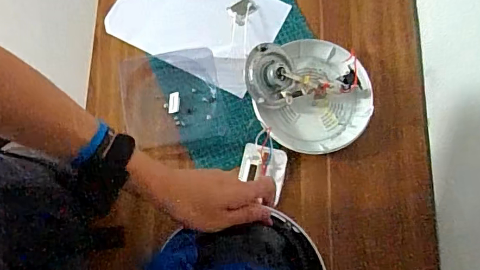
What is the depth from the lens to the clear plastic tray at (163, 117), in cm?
73.1
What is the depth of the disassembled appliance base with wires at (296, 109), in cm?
71.5
